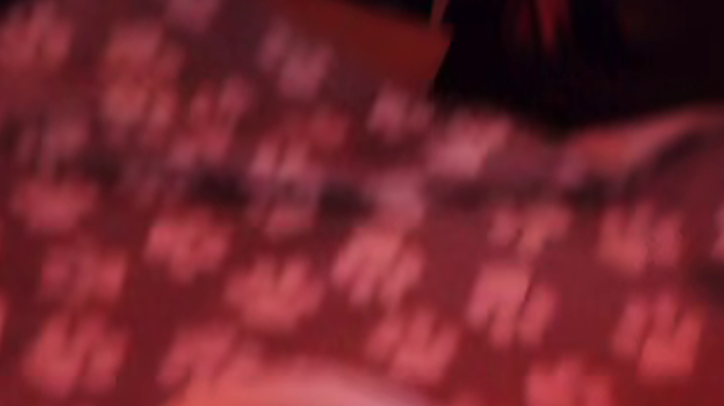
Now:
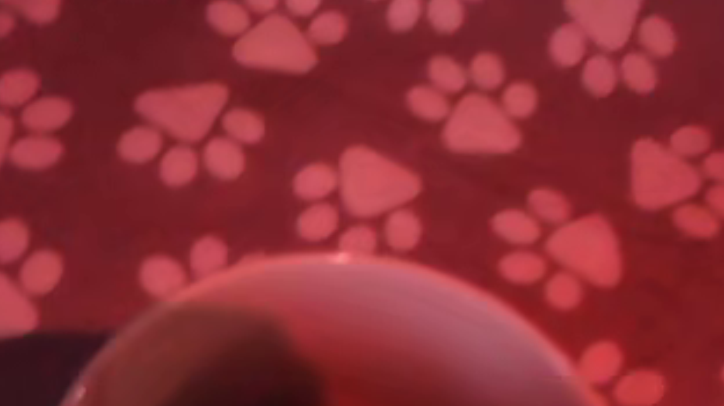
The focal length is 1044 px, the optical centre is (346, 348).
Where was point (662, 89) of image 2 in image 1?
[545, 340]
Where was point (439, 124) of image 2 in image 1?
[385, 364]
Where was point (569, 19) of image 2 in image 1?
[477, 296]
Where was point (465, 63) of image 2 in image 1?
[404, 325]
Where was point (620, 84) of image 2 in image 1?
[516, 338]
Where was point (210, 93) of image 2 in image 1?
[222, 342]
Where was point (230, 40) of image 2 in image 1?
[238, 310]
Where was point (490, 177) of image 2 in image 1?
[422, 396]
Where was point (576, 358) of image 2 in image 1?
out of view
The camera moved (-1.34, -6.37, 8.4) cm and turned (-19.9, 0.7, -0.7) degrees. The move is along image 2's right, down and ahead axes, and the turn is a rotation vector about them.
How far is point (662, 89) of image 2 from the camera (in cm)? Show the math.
Match in image 1: (545, 340)
Lens distortion: small
With the camera's turn undone = (545, 340) rotated by (19.9, -0.7, 0.7) degrees = (547, -36)
Shift in y = -36 − 89 = -125 px
Pixels from centre = -36 − 348 = -384 px
Depth = (focal length × move down − pixels from centre × move ahead) / shift = (1044 × (-6.37) − (-384) × 8.4) / (-125) = (-6650.28 − (-3225.6)) / (-125) = -3424.68 / (-125) = 27.4 cm
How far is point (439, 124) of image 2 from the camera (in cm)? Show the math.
Match in image 1: (385, 364)
Lens distortion: small
With the camera's turn undone = (385, 364) rotated by (19.9, -0.7, 0.7) degrees = (376, -11)
Shift in y = -11 − 124 = -135 px
Pixels from centre = -11 − 348 = -359 px
Depth = (focal length × move down − pixels from centre × move ahead) / shift = (1044 × (-6.37) − (-359) × 8.4) / (-135) = (-6650.28 − (-3015.6)) / (-135) = -3634.68 / (-135) = 26.9 cm
